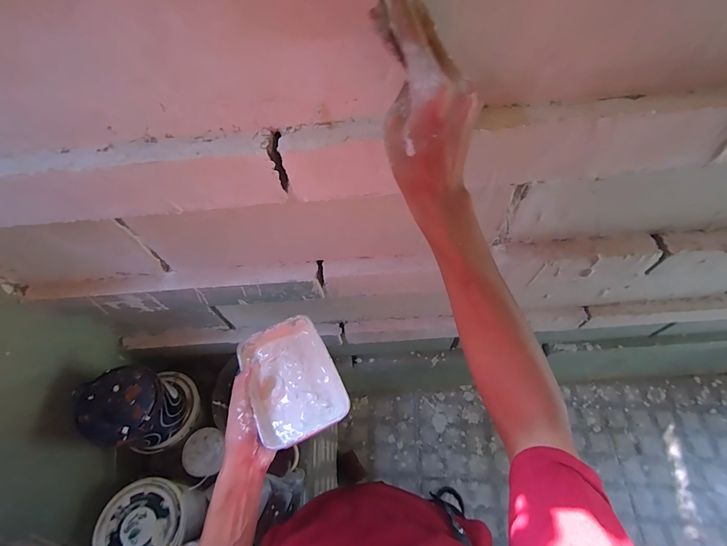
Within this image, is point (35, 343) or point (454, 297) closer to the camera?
point (454, 297)

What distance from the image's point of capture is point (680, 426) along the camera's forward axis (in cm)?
137.9

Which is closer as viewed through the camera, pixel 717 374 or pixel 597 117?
pixel 597 117

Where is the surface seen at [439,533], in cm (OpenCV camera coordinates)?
(9.5, 32.6, 41.9)

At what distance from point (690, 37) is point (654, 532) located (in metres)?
1.660

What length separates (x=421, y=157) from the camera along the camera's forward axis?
259 millimetres

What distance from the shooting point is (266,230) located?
1.980 ft

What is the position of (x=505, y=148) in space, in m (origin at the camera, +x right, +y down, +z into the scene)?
(0.161, -0.141, 0.379)

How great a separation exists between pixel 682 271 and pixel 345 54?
28.32 inches

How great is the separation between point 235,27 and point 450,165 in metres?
0.237

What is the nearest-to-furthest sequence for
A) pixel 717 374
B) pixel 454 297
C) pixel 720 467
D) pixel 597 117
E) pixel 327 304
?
pixel 454 297, pixel 597 117, pixel 327 304, pixel 720 467, pixel 717 374

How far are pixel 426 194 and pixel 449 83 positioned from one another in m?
0.081

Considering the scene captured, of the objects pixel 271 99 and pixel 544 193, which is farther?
pixel 544 193

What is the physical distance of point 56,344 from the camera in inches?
25.89

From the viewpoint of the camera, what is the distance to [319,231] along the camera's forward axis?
0.610 m

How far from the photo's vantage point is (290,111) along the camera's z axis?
376mm

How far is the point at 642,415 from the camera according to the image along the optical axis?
1403 millimetres

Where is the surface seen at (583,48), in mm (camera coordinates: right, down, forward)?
(221, -227, 336)

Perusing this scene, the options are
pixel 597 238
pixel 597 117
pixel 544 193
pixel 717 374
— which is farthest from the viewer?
pixel 717 374

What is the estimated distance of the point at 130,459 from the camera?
0.894 meters

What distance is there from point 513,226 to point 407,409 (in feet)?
3.716

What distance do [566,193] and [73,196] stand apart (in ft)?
2.183

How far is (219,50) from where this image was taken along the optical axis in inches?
12.75
